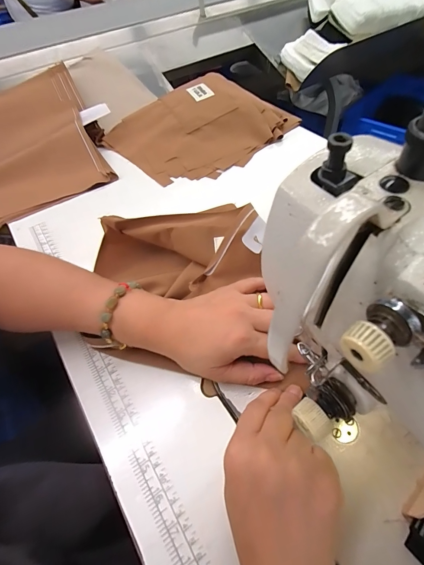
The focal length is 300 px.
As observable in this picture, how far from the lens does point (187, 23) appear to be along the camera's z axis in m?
0.875

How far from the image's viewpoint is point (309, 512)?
0.609 feet

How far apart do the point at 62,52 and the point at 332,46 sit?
0.760 m

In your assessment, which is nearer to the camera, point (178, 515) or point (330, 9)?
point (178, 515)

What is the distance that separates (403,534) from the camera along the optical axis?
0.221 meters

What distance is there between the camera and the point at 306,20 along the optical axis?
945 millimetres

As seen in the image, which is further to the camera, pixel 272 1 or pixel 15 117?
pixel 272 1

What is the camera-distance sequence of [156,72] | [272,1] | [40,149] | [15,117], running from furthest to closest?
[272,1]
[156,72]
[15,117]
[40,149]

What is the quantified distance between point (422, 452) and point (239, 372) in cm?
16.5

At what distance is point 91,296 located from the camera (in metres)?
0.299

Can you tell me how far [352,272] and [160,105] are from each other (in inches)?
24.58

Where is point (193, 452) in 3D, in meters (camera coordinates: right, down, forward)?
(-0.014, 0.148, 0.274)

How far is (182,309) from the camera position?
30.3 cm

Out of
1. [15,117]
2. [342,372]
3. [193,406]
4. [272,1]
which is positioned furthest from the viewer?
[272,1]

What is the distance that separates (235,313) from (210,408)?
9.4cm

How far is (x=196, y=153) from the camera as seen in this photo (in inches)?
20.80

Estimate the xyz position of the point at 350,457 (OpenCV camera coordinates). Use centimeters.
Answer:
(12.0, 14.8, 25.5)

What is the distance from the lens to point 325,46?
2.730 ft

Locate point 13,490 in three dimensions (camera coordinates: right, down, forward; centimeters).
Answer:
(-21.5, 22.6, 35.8)

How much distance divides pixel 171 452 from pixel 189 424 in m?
0.027

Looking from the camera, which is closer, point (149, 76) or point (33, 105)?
point (33, 105)

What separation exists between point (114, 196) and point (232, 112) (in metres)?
0.269

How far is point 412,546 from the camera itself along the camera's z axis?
0.215m
